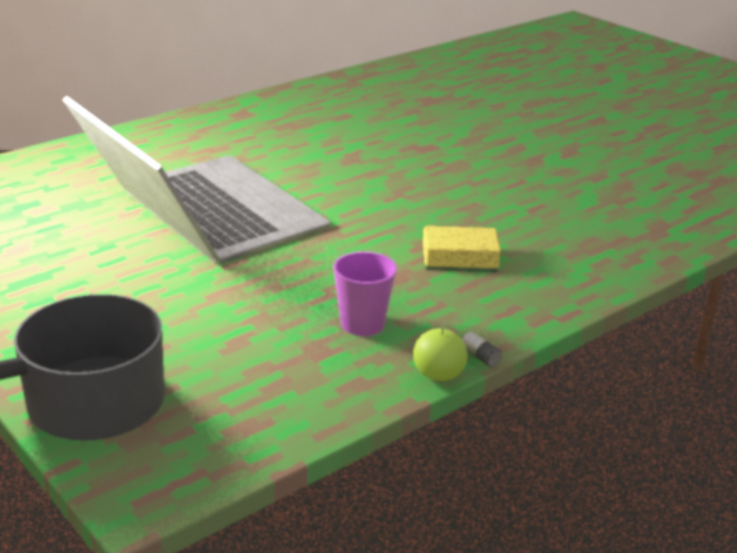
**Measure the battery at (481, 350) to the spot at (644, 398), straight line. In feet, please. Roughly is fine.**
5

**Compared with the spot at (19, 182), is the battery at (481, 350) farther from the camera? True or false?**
False.

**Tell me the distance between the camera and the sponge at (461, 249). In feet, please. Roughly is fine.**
5

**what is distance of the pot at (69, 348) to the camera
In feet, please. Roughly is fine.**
4

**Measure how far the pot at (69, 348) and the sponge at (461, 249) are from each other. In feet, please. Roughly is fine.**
2

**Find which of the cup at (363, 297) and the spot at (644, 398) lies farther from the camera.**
spot at (644, 398)

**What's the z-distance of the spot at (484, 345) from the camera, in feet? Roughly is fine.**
4

